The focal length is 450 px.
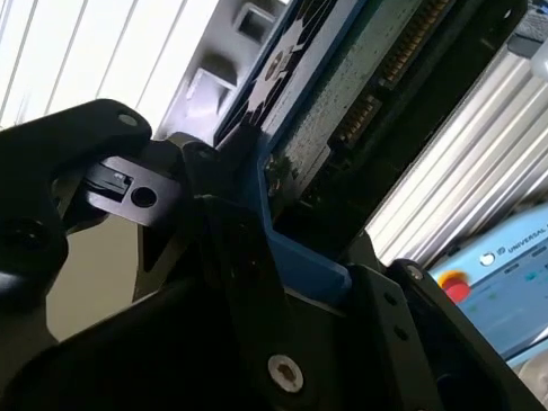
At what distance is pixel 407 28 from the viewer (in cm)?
10.3

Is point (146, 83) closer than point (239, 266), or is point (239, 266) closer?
point (239, 266)

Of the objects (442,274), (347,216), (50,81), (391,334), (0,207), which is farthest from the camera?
(442,274)

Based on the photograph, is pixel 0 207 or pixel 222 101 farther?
pixel 222 101

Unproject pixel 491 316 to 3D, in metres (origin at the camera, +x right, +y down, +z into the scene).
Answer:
(0.277, 0.142, 0.589)

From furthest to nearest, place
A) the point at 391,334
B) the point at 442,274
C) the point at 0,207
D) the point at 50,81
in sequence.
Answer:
1. the point at 442,274
2. the point at 50,81
3. the point at 391,334
4. the point at 0,207

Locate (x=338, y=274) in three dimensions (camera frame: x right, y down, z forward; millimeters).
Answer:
(16, 17, 110)

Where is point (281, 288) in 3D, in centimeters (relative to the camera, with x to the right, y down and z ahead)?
(0.1, 1.6, 8.5)

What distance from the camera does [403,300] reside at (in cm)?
10.6

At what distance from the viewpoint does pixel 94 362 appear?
6.5cm

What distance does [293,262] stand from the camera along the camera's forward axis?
4.25 inches

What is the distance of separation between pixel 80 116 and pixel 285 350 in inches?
2.82

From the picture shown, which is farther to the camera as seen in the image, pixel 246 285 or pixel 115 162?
pixel 115 162

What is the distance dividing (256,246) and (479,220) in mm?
514

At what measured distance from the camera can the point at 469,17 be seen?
3.96 inches

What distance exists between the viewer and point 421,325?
11.6 cm

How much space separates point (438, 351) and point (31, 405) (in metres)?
0.09

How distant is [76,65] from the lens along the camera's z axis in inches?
16.59

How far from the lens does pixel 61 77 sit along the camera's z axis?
426 mm

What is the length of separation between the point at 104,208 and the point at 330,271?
5.7cm

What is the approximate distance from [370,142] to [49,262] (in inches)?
2.99

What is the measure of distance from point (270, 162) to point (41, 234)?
0.231 feet

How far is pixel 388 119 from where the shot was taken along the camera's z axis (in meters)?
0.11
